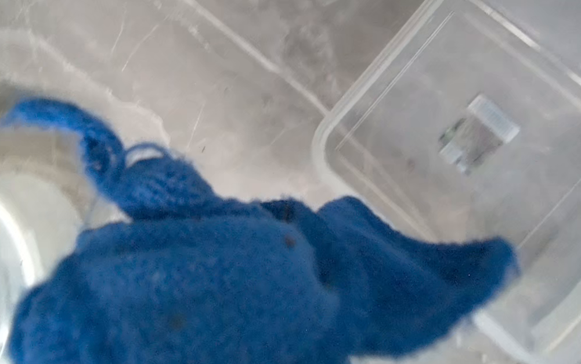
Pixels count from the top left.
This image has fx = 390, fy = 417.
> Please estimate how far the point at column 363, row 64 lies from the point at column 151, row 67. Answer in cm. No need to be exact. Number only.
17
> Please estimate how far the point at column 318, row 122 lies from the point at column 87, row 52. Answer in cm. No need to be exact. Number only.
20
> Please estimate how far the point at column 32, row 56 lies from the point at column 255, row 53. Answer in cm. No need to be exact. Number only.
20
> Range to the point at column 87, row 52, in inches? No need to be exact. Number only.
12
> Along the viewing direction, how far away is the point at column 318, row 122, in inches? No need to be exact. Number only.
12
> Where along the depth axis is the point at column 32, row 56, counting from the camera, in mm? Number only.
295
